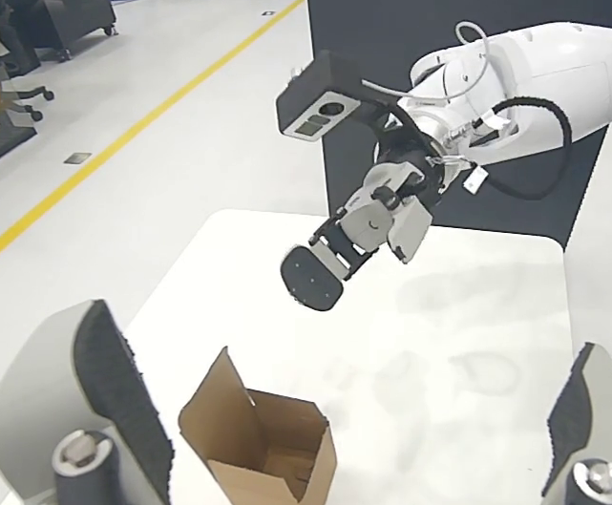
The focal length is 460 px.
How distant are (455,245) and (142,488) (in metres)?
0.683

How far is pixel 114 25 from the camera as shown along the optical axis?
4518 millimetres

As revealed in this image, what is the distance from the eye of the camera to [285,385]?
549 mm

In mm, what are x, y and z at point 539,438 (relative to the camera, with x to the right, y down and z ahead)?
(250, 196, 444)

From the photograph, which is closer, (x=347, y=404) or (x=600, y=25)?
(x=347, y=404)

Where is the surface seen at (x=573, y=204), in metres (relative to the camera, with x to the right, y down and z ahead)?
(0.731, -0.136, 1.218)

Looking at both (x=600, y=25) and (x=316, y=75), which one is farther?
(x=600, y=25)

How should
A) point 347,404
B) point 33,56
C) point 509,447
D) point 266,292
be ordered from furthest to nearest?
1. point 33,56
2. point 266,292
3. point 347,404
4. point 509,447

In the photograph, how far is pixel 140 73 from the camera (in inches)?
144.73

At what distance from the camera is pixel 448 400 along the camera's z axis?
497 mm

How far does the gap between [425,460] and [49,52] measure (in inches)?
190.76

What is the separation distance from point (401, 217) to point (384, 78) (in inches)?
37.30

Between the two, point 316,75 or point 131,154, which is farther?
point 131,154

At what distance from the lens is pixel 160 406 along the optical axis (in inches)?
21.60

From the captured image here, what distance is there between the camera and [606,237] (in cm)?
172.2

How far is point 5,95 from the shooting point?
2924 mm

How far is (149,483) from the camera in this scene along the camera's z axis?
81 mm

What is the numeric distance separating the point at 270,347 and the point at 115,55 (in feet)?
13.813

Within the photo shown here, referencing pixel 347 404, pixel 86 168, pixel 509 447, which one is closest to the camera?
pixel 509 447

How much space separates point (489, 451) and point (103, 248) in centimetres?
185.9

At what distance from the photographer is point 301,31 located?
13.329 ft

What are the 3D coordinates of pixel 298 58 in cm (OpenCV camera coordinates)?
(-5.0, -139.9, 354.8)

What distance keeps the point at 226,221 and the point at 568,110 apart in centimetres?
57.1
